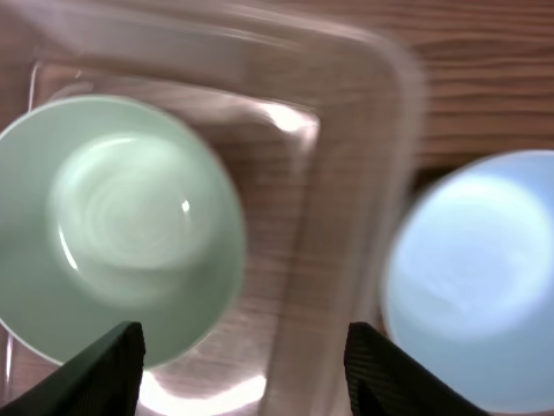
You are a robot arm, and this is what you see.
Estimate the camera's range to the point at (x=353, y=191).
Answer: Around 20.9 cm
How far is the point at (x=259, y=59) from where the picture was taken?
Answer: Around 19.5 cm
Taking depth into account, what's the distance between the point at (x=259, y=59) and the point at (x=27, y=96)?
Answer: Around 12.9 cm
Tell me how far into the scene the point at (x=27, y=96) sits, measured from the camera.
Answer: Around 19.2 cm
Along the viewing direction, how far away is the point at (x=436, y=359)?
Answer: Around 20.5 cm
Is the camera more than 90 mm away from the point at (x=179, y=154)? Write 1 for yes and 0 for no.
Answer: 1
